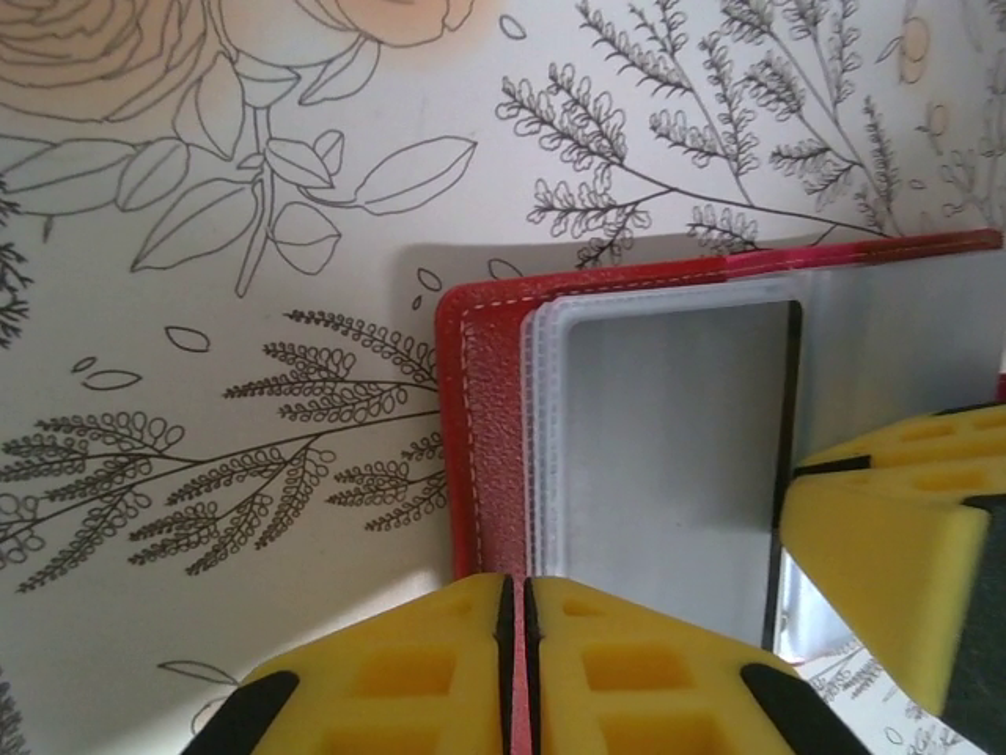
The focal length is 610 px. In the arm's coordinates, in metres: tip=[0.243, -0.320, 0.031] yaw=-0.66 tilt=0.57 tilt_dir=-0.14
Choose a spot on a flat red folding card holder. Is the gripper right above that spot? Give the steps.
Flat red folding card holder: at (484, 425)
Where the gripper would land: (490, 574)
Gap right in the image ≈ -0.001 m
Gap up in the image ≈ 0.026 m
Image right, in the arm's axes = (cos(yaw), sin(yaw)) = (cos(-0.66), sin(-0.66)) = (0.790, -0.613)
Image up, in the arm's axes = (-sin(yaw), cos(yaw)) = (0.613, 0.790)
Move = gap right × image right + gap up × image up = -0.001 × (0.790, -0.613) + 0.026 × (0.613, 0.790) = (0.015, 0.021) m
New position = tip + move = (0.243, -0.320) + (0.015, 0.021) = (0.258, -0.299) m
Distance to move = √(0.015² + 0.021²) = 0.026 m
Lined up (within 0.02 m)? 0.026 ≥ 0.02, so no
